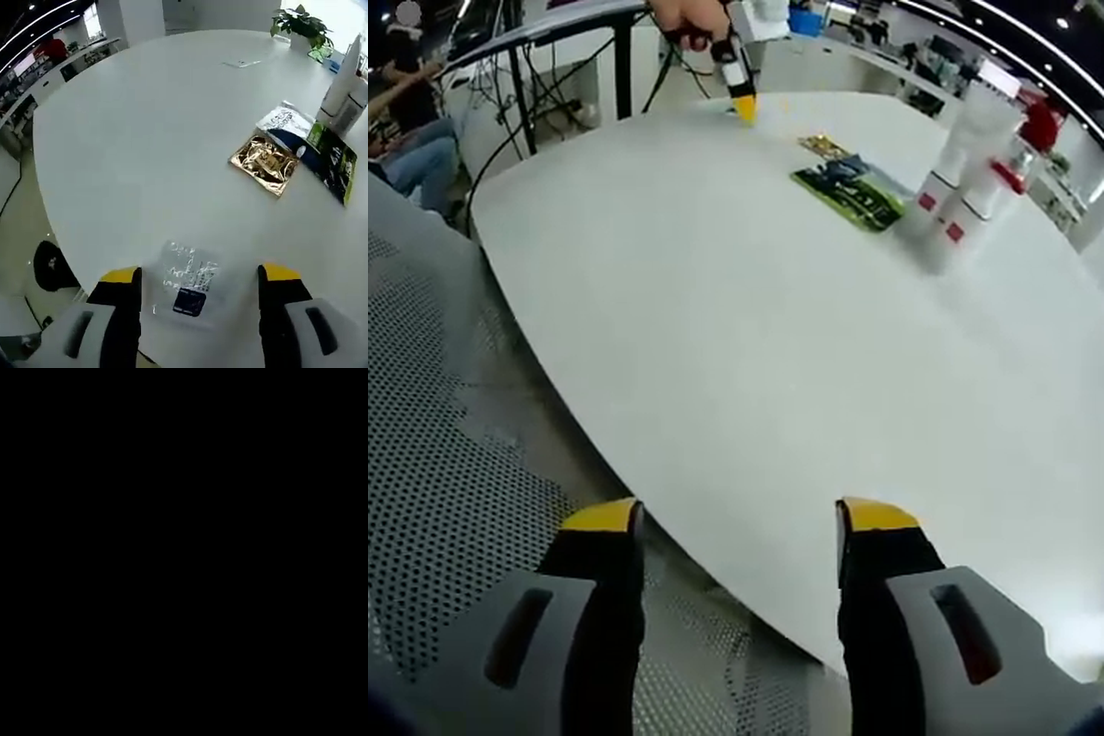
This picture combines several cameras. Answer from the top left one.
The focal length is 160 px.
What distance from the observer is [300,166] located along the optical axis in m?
0.141

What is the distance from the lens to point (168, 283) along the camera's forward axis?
0.104 meters

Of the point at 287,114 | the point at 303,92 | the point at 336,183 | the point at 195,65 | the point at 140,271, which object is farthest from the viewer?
the point at 195,65

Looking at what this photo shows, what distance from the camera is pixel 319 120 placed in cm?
16.9

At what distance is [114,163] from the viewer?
16.2 centimetres

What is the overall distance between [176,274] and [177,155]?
108mm

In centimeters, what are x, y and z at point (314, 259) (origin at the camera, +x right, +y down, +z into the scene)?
(11.4, 6.5, 9.6)

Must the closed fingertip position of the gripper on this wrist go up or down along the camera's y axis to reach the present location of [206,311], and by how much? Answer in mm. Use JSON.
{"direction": "down", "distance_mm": 33}

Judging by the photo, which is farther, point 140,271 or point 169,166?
point 169,166

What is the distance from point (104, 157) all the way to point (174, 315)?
6.70 inches

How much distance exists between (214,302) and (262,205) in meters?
0.089

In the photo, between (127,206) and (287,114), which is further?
(287,114)

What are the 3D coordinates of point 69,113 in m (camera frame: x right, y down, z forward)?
(-0.239, -0.149, 0.250)

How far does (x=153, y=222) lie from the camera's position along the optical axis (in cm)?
12.8

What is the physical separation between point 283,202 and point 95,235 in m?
0.172

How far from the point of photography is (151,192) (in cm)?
14.2

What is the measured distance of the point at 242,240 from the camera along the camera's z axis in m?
0.114

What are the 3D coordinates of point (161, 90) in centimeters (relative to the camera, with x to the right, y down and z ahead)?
(-3.9, -15.1, 23.0)

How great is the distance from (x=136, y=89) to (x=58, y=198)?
0.215 meters

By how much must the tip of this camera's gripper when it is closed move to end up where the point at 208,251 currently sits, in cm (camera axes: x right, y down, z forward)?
(1.0, -0.8, -0.8)

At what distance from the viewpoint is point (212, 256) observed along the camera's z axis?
0.364ft

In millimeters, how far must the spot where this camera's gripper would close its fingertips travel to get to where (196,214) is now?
34

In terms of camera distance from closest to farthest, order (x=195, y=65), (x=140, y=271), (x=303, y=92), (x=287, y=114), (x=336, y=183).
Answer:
(x=140, y=271)
(x=336, y=183)
(x=287, y=114)
(x=303, y=92)
(x=195, y=65)

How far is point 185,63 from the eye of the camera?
29.6 centimetres

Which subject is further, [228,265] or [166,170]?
[166,170]

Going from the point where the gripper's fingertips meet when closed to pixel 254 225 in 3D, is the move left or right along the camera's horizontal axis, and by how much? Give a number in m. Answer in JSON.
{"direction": "right", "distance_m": 0.049}

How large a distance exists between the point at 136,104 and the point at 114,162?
0.358 feet
